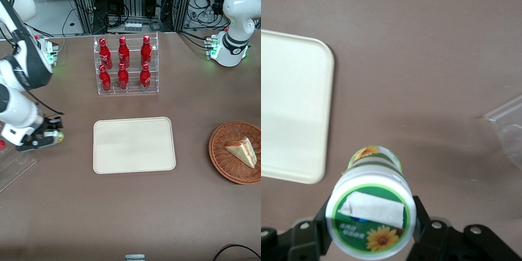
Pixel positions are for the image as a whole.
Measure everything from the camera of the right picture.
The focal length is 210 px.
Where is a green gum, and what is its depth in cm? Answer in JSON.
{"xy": [370, 218], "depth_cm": 12.2}
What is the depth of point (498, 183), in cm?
40.7
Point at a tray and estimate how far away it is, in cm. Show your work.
Pixel: (266, 92)
Endpoints: (261, 176), (273, 31)
Size in pixels = √((273 − 261)² + (176 − 31)²) = 145 px
Physical size ≈ 27.4 cm
Distance = focal length × physical size ÷ size in pixels = 210 × 27.4 ÷ 145 = 39.7 cm
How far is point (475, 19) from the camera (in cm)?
33.0
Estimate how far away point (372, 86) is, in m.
0.366
